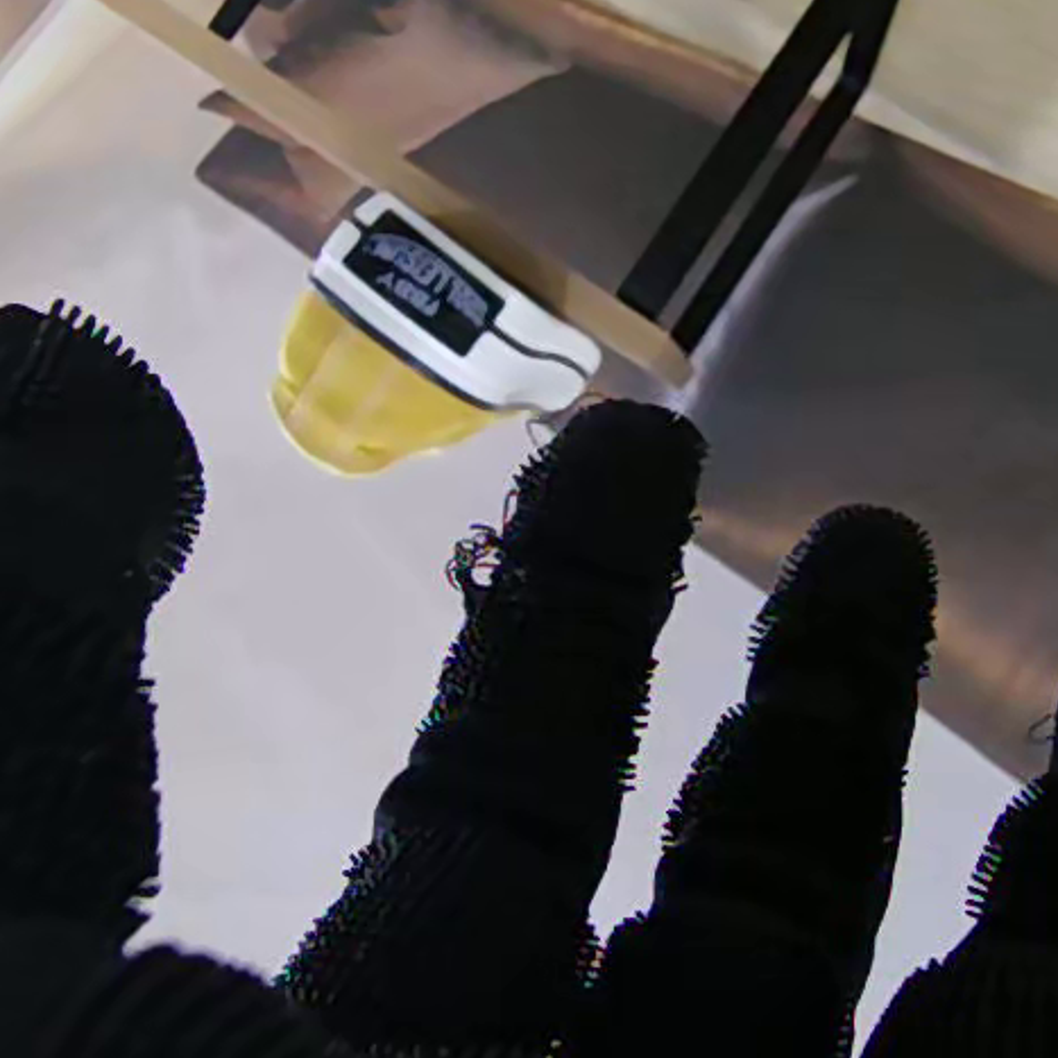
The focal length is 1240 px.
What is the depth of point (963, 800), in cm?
48.6
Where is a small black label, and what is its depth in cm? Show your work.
Pixel: (397, 259)
Endpoints: (363, 236), (484, 331)
Span in pixels = sqrt((484 - 363)**2 + (331 - 236)**2) = 154 px
Actual span ~ 4.0 cm
Distance from the camera = focal length * actual span / span in pixels = 1240 * 4.0 / 154 = 32.2 cm
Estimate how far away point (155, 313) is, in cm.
75.0
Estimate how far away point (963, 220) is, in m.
0.571
